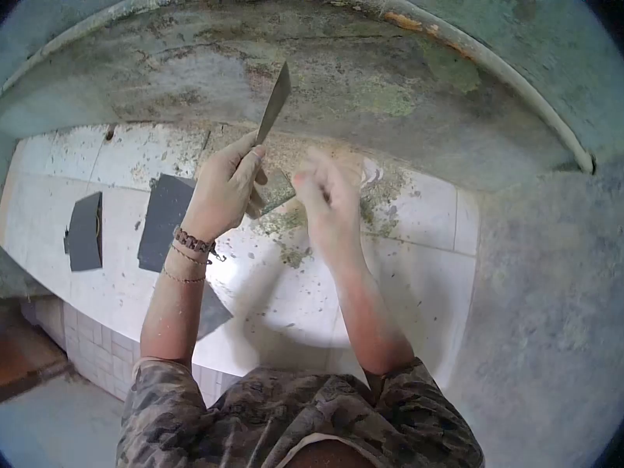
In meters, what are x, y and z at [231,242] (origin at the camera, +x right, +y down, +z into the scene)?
(-0.183, 0.018, 0.524)

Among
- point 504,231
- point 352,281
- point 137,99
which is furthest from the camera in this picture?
point 504,231

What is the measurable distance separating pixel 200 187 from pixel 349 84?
0.966 ft

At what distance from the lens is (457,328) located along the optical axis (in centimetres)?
55.0

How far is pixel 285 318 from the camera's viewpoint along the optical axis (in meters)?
0.517

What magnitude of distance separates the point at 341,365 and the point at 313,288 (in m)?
0.199

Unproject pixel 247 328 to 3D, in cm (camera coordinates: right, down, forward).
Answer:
(-14.7, 21.7, 50.6)

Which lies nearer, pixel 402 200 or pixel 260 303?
pixel 260 303

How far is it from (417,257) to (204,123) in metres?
0.646

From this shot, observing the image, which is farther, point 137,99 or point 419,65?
point 137,99

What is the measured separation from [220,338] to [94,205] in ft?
1.722

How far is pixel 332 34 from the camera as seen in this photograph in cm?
23.7

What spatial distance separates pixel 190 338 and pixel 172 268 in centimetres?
11.8

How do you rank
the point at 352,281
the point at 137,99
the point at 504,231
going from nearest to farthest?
1. the point at 352,281
2. the point at 137,99
3. the point at 504,231

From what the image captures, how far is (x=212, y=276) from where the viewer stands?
50.9cm

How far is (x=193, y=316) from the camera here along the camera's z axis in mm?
258

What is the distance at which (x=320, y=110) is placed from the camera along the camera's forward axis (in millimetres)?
432

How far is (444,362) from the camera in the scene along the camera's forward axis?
0.544 m

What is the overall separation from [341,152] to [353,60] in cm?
29.0

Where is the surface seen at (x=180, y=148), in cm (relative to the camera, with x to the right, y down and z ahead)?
(-33.9, -22.6, 53.0)

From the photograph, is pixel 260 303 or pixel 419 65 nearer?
pixel 419 65

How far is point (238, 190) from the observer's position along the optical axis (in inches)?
8.68

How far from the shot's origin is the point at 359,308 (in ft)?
0.879
